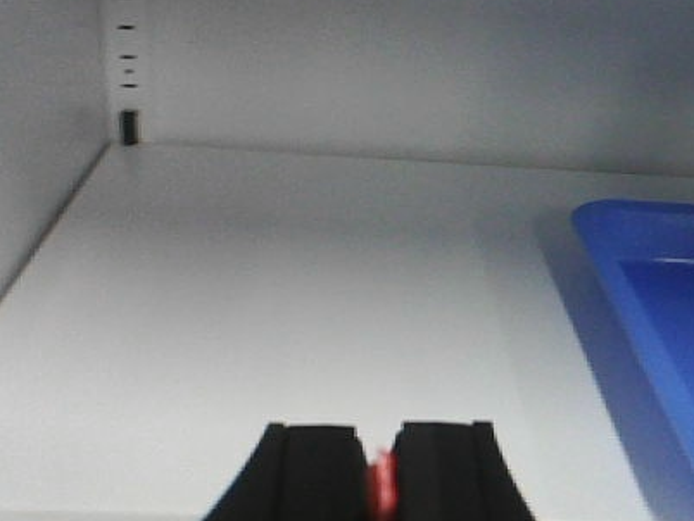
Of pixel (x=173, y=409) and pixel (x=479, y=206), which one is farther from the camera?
Pixel (x=479, y=206)

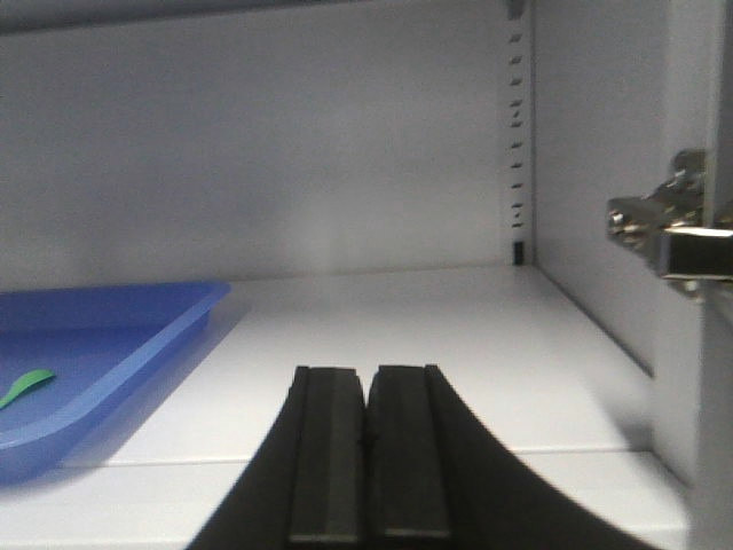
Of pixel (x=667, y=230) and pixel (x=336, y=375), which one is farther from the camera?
Pixel (x=667, y=230)

